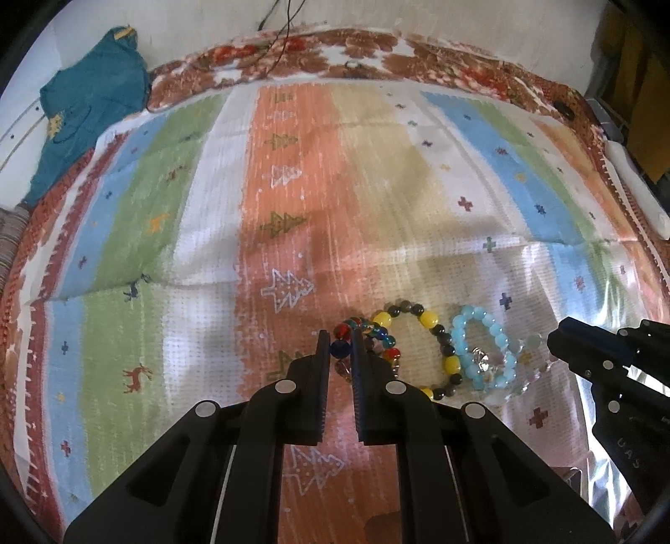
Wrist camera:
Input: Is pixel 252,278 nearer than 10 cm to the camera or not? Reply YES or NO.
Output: NO
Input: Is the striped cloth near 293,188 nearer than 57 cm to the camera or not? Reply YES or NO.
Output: YES
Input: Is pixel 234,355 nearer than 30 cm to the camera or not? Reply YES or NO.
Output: YES
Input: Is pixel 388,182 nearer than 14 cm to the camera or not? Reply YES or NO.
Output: NO
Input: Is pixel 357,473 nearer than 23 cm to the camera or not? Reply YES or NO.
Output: YES
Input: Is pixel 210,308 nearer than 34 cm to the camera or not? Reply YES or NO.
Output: YES
